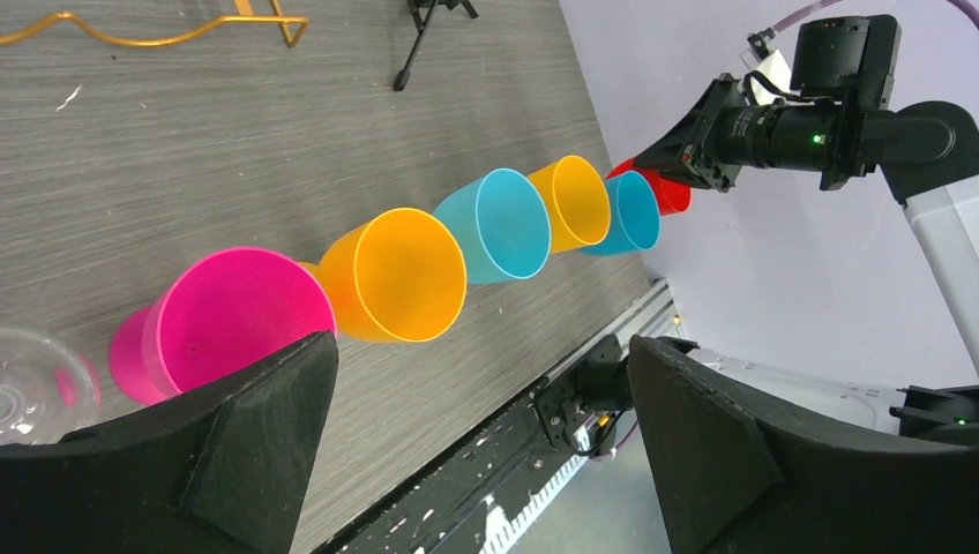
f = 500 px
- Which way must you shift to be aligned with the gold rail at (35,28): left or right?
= left
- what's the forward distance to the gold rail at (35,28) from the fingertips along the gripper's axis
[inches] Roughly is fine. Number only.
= 10
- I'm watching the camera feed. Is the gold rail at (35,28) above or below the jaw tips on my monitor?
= above
